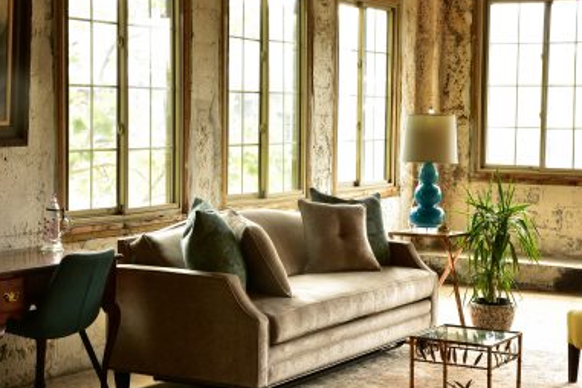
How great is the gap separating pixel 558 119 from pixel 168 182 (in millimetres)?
4327

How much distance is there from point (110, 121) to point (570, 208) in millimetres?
4940

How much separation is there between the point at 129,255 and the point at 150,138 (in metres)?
1.19

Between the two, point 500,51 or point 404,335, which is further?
point 500,51

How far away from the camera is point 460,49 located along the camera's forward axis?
10.9m

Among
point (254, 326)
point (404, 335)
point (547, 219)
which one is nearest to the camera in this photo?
point (254, 326)

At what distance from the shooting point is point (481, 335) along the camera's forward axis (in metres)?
6.07

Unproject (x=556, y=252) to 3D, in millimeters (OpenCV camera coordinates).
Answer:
(2422, 536, 10574)

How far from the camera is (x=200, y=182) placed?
7923 mm

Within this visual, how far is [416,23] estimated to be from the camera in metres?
10.8

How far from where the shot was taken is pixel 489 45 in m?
10.8

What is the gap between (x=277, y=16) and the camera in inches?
346

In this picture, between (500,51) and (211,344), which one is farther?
(500,51)

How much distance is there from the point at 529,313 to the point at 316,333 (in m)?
3.06

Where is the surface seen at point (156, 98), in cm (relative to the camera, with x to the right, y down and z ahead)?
(-87, -61, 757)

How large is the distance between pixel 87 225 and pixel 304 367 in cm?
157

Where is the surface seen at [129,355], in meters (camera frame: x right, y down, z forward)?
(-0.89, 0.89, 6.45)

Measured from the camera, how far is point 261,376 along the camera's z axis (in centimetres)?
605

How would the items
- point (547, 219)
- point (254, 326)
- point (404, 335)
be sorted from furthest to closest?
1. point (547, 219)
2. point (404, 335)
3. point (254, 326)

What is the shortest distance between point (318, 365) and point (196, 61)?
2.35 metres

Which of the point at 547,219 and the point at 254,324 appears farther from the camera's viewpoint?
the point at 547,219

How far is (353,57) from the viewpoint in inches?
390

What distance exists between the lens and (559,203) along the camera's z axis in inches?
415
